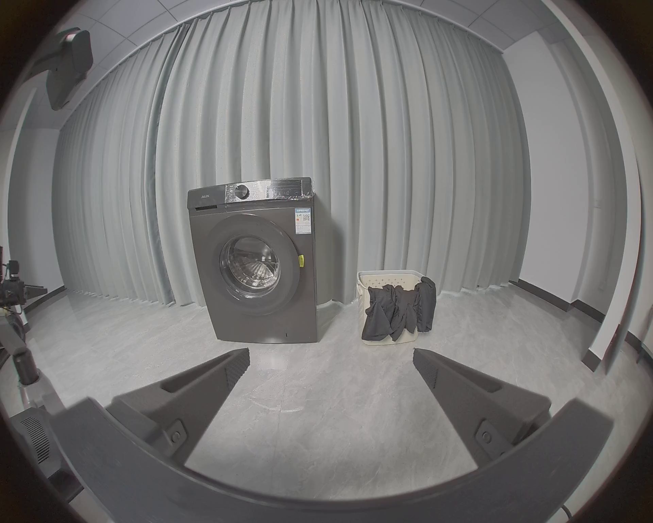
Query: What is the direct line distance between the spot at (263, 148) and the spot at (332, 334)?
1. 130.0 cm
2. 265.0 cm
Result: 1
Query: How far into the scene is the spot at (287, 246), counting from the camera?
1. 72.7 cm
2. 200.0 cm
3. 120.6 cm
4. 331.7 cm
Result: 1
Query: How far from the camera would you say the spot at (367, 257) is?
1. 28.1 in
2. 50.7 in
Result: 2
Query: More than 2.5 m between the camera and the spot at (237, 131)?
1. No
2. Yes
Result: 1
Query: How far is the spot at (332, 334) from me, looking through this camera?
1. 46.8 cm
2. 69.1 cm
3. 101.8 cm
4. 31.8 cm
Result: 3
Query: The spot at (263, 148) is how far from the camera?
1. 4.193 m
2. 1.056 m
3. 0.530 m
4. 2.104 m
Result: 2
